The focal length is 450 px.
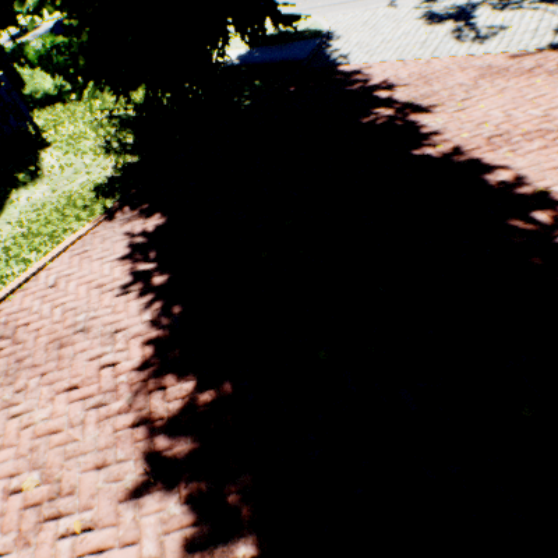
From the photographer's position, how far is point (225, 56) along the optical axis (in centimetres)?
1256

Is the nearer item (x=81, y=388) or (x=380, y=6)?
(x=81, y=388)

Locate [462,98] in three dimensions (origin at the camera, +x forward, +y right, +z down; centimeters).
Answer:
(783, 302, -305)

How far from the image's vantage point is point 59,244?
6873 millimetres

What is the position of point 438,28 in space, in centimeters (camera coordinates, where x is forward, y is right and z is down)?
(1059, 358, -576)

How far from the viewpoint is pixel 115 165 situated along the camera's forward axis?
895 centimetres

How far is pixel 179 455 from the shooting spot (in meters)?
3.64

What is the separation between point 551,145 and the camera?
608 cm

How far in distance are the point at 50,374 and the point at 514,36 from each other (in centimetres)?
1032

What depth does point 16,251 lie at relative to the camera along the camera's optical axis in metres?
7.01

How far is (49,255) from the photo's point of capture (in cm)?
655

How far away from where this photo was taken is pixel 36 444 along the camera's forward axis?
400 cm

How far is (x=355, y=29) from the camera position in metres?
12.1

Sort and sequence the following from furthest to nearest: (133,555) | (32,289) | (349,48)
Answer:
(349,48), (32,289), (133,555)

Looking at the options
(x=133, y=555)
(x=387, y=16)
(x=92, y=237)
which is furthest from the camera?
(x=387, y=16)

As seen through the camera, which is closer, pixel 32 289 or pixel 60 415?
pixel 60 415

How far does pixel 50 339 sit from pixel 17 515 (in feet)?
6.91

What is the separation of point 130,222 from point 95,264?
3.44ft

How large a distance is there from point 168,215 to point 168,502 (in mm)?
4491

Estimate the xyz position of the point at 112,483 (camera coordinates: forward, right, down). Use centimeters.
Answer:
(356, -138, 167)

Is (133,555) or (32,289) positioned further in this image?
(32,289)

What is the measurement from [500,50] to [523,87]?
6.65ft

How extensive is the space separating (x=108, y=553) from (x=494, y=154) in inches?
246
